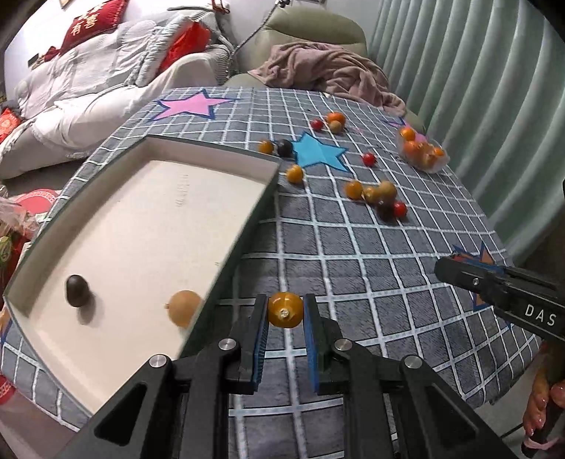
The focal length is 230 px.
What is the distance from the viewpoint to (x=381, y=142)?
0.43 metres

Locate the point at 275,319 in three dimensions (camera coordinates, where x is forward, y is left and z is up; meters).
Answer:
(0.107, 0.004, -0.045)

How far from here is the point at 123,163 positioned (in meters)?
0.24

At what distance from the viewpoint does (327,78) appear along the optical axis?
0.86 meters

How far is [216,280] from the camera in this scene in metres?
0.14

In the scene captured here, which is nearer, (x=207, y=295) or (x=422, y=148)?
(x=207, y=295)

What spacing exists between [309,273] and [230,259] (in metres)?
0.07

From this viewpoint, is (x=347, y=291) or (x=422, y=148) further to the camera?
(x=422, y=148)

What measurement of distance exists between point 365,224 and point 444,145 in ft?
2.96

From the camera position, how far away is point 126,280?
0.522ft

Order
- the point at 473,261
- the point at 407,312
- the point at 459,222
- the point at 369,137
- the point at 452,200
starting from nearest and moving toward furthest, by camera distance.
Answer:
1. the point at 473,261
2. the point at 407,312
3. the point at 459,222
4. the point at 452,200
5. the point at 369,137

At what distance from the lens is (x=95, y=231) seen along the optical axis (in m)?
0.18

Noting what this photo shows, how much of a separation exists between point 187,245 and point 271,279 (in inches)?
3.22

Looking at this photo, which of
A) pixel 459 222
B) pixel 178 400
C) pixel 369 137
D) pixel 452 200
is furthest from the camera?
pixel 369 137

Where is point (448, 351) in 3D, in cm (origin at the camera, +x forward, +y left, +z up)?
(15.3, -16.1, -11.5)

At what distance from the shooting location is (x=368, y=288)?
19.3 cm

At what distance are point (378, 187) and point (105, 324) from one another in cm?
33.8

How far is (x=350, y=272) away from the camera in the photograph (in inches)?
7.96

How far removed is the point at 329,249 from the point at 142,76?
1251 mm

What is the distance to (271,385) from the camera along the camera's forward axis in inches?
5.10

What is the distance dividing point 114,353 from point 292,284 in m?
0.16

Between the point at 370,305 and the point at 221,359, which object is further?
the point at 370,305

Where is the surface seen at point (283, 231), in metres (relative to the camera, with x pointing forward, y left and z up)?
(0.222, -0.001, -0.002)
